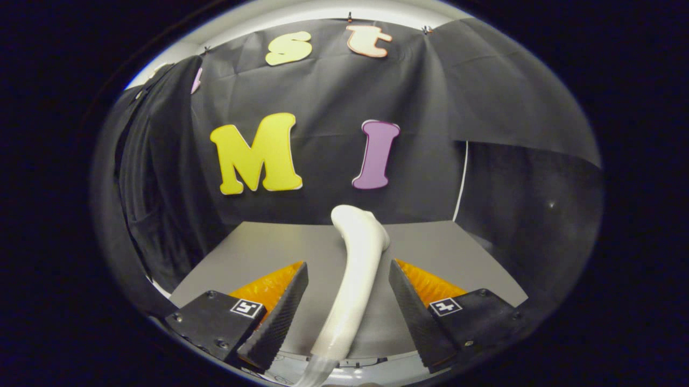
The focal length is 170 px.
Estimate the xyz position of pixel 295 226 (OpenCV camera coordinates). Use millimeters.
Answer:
(-118, 74, 360)

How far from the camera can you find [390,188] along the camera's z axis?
0.69 metres

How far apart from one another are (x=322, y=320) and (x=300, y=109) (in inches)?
26.02

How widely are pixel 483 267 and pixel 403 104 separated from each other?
0.64 meters

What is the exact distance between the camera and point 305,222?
714mm

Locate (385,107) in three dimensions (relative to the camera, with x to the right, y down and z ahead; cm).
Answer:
(13.1, -37.6, 54.9)

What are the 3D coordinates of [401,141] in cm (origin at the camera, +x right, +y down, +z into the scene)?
(19.9, -24.1, 60.8)

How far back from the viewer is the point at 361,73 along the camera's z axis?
48.4cm

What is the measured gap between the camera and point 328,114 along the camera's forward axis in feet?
1.79

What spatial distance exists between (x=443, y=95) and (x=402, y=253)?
2.233 ft

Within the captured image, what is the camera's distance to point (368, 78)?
0.49m

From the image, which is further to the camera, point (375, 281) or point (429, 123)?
point (429, 123)

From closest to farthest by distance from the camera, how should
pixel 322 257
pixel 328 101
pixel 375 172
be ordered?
pixel 322 257 < pixel 328 101 < pixel 375 172

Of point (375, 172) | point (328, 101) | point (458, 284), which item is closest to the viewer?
point (458, 284)

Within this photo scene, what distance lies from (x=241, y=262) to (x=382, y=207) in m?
0.59

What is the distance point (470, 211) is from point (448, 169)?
0.727 feet

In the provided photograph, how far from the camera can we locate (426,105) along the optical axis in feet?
1.77

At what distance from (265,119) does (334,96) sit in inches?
10.70

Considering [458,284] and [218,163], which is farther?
[218,163]

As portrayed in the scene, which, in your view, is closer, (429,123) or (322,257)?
(322,257)

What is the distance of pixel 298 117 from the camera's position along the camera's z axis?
21.32 inches

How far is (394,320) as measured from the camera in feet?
0.44

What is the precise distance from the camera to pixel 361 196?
692 millimetres
